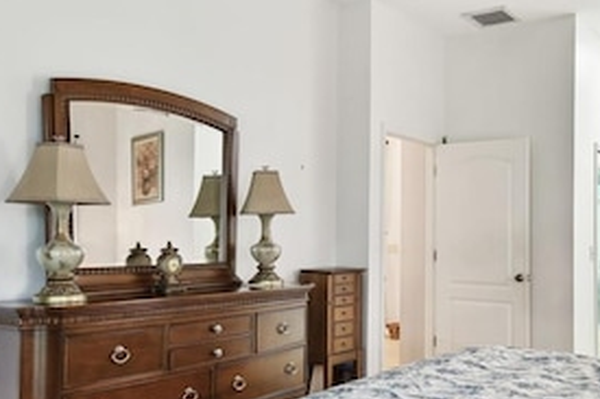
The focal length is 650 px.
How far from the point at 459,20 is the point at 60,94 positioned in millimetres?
3086

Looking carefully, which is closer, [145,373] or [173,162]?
[145,373]

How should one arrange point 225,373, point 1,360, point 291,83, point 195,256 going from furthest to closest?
point 291,83
point 195,256
point 225,373
point 1,360

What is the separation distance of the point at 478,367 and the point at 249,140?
2333 millimetres

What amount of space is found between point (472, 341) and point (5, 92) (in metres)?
3.59

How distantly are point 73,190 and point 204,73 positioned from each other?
1.33 metres

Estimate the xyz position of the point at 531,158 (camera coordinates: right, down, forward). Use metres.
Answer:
(1.77, -0.31, 4.80)

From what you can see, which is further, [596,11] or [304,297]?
[596,11]

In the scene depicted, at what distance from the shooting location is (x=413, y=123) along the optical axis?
5049mm

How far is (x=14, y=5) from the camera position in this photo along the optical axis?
3.07 metres

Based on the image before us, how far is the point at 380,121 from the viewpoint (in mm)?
4725

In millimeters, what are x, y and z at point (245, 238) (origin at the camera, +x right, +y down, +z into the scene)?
(-316, 253, 4128)

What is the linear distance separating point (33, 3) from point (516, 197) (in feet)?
11.1

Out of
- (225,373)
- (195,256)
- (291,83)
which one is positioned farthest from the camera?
(291,83)

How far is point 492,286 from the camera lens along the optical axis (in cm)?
489

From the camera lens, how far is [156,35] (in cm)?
364

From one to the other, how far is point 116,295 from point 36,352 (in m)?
0.72

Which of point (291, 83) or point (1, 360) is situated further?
point (291, 83)

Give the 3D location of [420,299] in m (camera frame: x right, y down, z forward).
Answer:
(1.06, 0.88, 5.54)

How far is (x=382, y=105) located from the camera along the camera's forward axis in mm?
4743

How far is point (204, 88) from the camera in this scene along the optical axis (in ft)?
12.8

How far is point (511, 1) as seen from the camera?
4.52 m

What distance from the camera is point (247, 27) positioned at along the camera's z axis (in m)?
4.18
